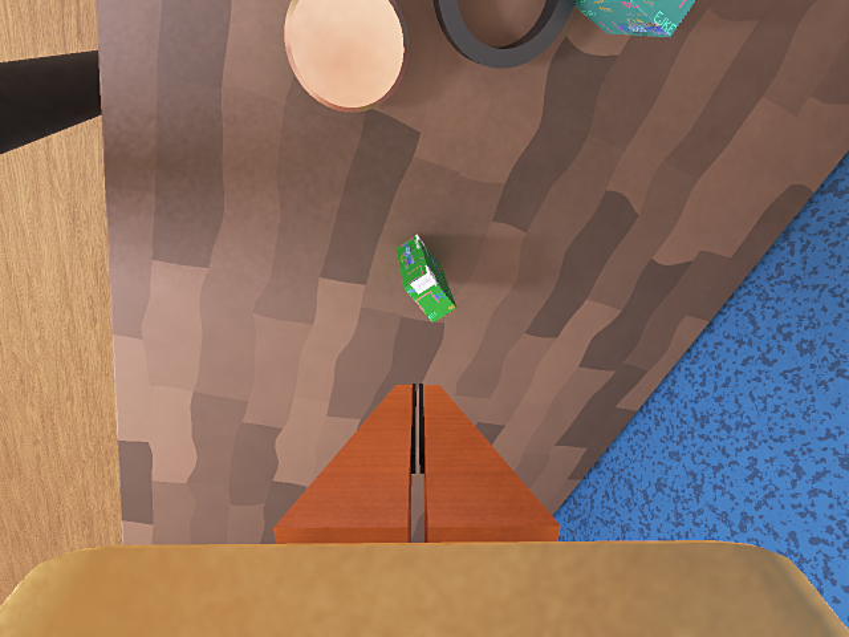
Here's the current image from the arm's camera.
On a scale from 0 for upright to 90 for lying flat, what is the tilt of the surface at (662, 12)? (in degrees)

90

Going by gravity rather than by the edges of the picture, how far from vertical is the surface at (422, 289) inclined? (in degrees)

90

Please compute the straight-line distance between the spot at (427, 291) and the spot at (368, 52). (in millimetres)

180

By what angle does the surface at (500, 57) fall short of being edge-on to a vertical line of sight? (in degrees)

90

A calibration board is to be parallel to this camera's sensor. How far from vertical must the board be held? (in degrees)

55

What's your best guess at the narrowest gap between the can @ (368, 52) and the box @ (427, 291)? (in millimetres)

122

